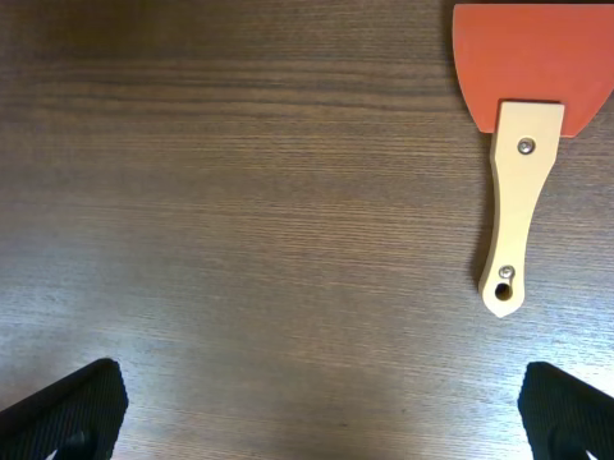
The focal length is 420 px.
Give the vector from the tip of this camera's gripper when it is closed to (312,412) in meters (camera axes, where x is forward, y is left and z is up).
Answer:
(0.218, -0.002, -0.103)

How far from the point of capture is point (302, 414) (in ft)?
1.036

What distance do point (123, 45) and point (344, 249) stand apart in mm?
215

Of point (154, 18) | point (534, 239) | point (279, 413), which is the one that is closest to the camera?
point (534, 239)

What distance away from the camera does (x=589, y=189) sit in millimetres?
247

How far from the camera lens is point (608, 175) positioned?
243 millimetres

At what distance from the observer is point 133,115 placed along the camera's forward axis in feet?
1.003

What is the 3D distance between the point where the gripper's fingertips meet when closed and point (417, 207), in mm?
196

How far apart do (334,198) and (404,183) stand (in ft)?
0.157

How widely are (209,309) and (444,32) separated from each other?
25.1 cm

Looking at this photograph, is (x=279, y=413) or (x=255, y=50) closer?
(x=255, y=50)

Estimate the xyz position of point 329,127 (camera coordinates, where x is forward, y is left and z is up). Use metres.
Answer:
(0.275, -0.015, 0.068)

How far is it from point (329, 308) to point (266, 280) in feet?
0.163

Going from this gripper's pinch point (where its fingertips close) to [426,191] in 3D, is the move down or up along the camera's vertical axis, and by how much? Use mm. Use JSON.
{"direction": "up", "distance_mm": 60}

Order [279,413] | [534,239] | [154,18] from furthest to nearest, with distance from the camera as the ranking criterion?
1. [279,413]
2. [154,18]
3. [534,239]

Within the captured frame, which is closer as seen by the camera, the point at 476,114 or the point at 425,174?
the point at 476,114

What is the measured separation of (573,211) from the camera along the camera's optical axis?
0.251 metres

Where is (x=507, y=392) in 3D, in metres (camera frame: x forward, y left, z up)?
(0.279, -0.137, -0.112)

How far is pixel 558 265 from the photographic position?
25.8 cm

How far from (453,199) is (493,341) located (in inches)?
3.94

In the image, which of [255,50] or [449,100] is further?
[255,50]

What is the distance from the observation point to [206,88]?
0.952ft

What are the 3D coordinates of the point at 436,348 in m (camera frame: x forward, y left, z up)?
(0.284, -0.090, -0.082)

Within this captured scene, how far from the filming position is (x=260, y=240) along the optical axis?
30.0cm

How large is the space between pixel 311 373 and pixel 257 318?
0.187ft

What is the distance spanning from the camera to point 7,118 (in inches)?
12.99

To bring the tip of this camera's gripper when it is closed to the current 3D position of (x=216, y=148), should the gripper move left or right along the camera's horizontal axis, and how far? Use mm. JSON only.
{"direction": "left", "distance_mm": 66}
